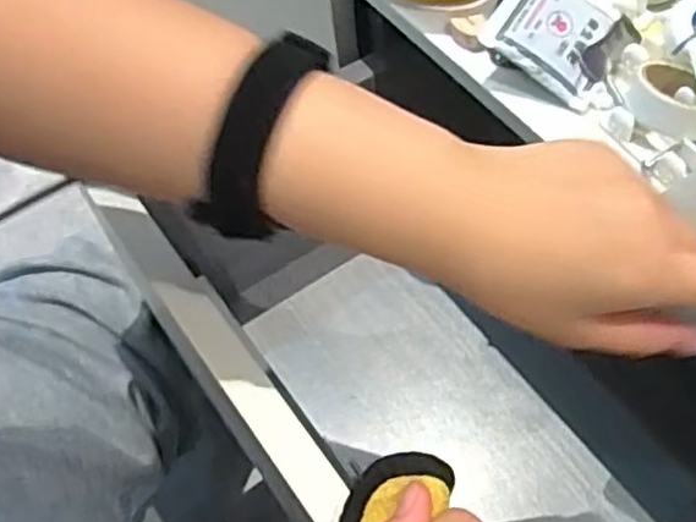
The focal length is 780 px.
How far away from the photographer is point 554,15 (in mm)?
401

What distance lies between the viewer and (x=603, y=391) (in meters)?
0.516

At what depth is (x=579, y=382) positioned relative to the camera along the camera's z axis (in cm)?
52.2

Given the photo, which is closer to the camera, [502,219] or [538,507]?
[502,219]

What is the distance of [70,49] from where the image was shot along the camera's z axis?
27.9 centimetres

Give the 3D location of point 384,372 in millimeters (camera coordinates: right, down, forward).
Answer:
(27, 77, 551)

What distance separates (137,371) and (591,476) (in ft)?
1.042

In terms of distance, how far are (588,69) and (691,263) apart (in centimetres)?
16.9

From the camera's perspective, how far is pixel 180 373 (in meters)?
0.631

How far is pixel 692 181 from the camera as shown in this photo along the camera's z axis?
0.333 metres

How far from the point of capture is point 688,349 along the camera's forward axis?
296 mm

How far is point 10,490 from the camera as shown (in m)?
0.494

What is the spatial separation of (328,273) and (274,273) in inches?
1.64

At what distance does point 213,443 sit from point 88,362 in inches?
11.73

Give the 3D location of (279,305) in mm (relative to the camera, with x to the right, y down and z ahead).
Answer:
(-47, 32, 586)

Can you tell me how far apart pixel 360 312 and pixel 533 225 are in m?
0.313

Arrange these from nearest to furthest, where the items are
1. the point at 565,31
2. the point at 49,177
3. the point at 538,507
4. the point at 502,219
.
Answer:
the point at 502,219 → the point at 565,31 → the point at 538,507 → the point at 49,177

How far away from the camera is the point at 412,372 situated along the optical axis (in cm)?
54.8

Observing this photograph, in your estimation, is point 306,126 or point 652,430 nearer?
point 306,126

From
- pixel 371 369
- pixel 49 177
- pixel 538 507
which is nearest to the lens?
pixel 538 507

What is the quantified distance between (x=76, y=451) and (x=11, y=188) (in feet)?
1.878

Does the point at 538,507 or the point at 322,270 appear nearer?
the point at 538,507

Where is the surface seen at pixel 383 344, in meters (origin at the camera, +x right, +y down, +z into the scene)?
(0.027, 0.059, 0.564)
